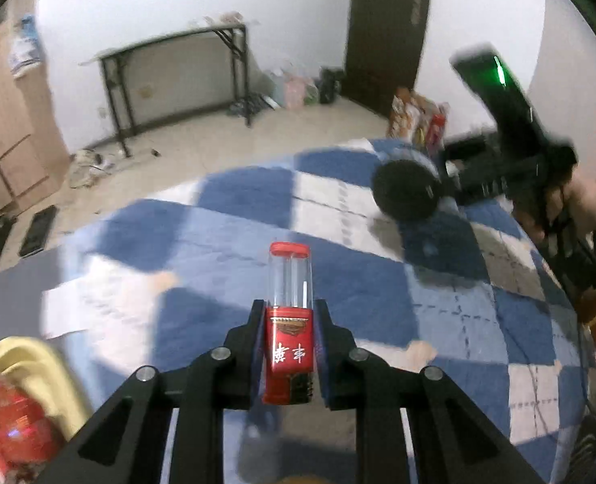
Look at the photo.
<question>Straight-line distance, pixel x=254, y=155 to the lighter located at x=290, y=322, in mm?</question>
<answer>1189 mm</answer>
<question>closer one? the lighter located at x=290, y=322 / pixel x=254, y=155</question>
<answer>the lighter located at x=290, y=322</answer>
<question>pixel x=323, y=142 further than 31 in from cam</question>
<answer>yes</answer>
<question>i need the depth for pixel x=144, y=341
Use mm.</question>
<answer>175 mm</answer>
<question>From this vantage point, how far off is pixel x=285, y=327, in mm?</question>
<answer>108 mm</answer>
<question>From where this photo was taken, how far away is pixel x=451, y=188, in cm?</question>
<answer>17.2 cm</answer>
